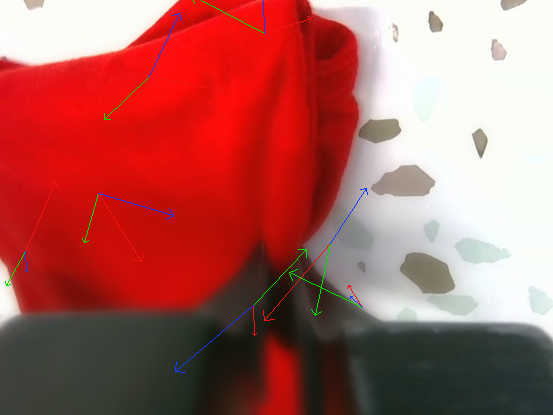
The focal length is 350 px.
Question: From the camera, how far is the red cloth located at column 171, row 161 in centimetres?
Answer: around 14.0 centimetres

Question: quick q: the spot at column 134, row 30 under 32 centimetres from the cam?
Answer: yes

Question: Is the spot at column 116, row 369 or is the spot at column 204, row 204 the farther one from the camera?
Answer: the spot at column 204, row 204

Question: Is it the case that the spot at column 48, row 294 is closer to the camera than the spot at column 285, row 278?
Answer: no

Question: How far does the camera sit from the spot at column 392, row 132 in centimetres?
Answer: around 11.9 centimetres

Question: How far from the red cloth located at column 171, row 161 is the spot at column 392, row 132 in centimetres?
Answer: around 8.5 centimetres

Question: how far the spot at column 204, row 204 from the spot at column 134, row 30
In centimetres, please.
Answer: around 7.5 centimetres

